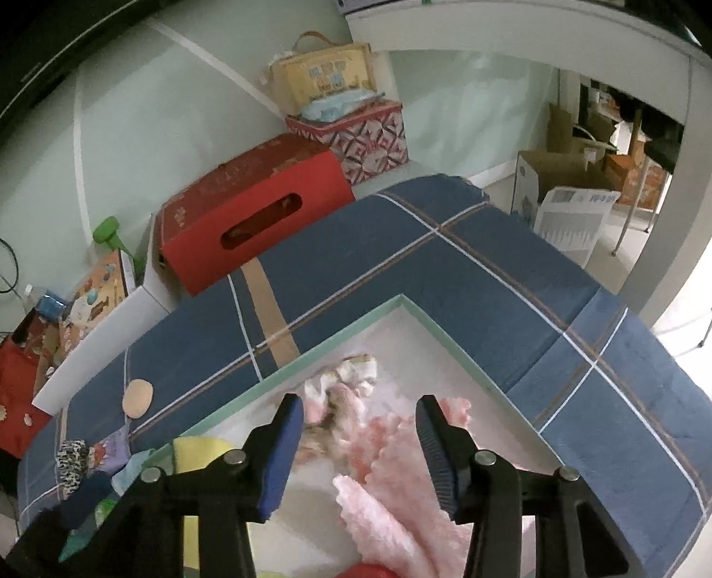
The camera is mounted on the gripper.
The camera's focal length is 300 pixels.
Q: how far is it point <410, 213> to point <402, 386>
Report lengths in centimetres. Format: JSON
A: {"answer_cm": 22.2}
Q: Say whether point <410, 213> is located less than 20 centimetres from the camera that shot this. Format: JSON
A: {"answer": false}
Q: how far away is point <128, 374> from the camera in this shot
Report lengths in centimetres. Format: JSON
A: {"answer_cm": 29.6}
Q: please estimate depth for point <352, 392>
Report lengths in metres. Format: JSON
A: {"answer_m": 0.196}
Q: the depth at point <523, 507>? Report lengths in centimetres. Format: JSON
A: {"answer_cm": 5.4}
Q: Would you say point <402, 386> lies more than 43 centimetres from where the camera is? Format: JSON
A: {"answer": false}
